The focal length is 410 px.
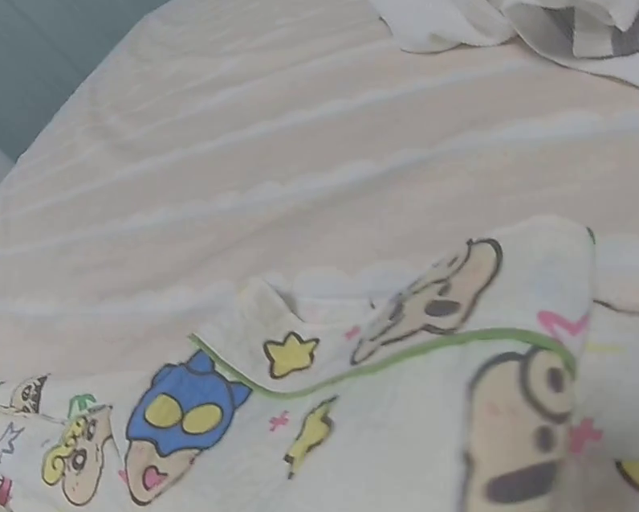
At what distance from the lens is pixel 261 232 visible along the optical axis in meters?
0.225

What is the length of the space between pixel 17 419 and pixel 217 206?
0.179 meters

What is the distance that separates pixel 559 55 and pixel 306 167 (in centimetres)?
16.3

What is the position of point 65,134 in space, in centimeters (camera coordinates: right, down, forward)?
(-42.8, -22.5, 63.0)

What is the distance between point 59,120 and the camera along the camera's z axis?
761mm

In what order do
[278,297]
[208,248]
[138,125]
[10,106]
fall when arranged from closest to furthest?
1. [278,297]
2. [208,248]
3. [138,125]
4. [10,106]

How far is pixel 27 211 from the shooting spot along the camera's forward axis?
1.529 ft

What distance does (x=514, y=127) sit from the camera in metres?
0.199

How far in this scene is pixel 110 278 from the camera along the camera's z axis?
0.864 feet

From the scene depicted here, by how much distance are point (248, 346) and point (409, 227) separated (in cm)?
8.6

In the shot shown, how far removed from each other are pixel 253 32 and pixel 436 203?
1.340 feet

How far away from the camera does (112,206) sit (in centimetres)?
33.6

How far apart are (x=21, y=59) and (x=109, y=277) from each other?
1932 millimetres

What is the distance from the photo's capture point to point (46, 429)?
170 millimetres

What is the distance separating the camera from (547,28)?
0.719ft

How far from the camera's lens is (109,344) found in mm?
219

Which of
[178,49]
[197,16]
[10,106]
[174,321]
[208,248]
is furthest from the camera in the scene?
[10,106]

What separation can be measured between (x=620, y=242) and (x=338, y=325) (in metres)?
0.112

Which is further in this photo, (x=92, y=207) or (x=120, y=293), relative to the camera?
(x=92, y=207)

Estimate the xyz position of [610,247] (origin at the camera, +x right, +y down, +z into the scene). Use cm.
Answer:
(10.7, -0.6, 14.1)

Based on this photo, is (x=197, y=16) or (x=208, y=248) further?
(x=197, y=16)

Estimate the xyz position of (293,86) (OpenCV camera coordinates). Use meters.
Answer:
(-0.018, -0.138, 0.332)

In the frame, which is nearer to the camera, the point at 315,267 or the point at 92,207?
the point at 315,267
